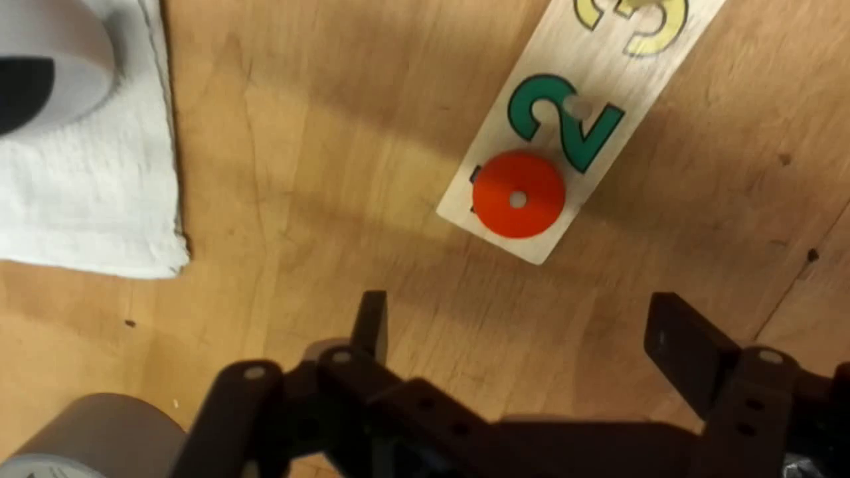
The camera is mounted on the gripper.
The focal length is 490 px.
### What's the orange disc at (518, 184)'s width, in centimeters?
Roughly 4 cm.

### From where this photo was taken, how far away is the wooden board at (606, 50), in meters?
About 0.19 m.

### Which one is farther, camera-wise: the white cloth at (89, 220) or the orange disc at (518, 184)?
That would be the white cloth.

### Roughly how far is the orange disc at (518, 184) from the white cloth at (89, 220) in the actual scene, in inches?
They're about 8 in apart.

